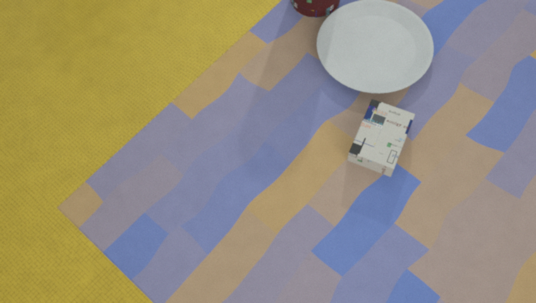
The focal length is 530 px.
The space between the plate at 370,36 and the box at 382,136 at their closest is 1.7 centimeters.
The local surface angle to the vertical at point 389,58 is 90°.
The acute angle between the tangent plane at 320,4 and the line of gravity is 0°.
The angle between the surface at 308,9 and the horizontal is 90°.
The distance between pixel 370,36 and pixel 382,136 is 17.3 centimeters.
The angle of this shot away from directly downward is 26°.
